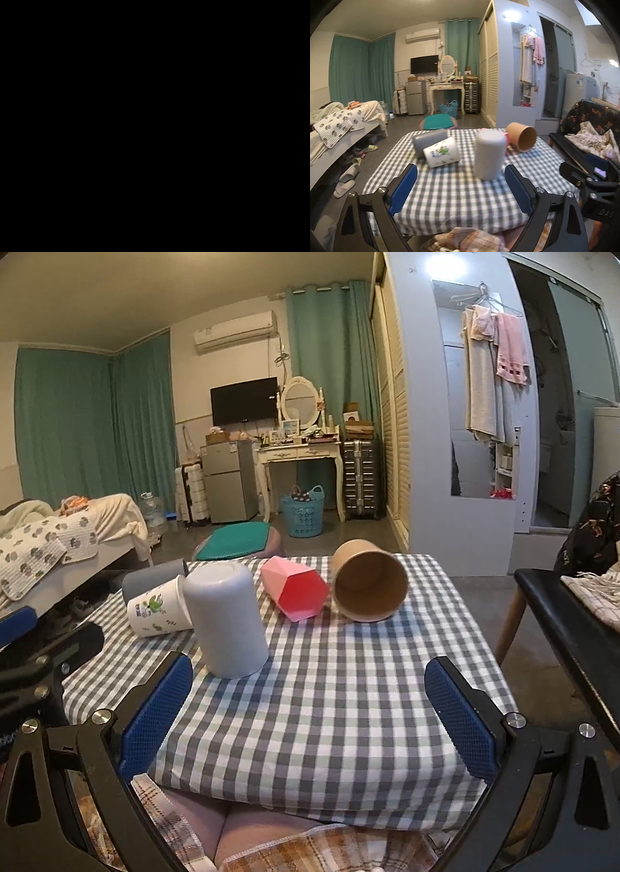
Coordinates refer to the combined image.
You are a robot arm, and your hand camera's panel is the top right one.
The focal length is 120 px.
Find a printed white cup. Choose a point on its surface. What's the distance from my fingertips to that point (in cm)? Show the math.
Where the fingertips would meet: at (460, 164), depth: about 13.1 cm
Printed white cup: at (442, 153), depth: about 27.9 cm
Forward = object depth - fingertip depth = 27.9 - 13.1 = 14.8 cm
Right of the fingertips: about -4.1 cm
Down from the fingertips: about 1.4 cm
Straight-line distance = sqrt(forward^2 + right^2 + down^2) = sqrt(14.8^2 + (-4.1)^2 + 1.4^2) = 15.4 cm
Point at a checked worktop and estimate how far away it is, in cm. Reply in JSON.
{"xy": [457, 192], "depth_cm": 22.2}
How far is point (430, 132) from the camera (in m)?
0.34
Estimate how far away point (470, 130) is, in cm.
51.3
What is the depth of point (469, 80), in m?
2.34
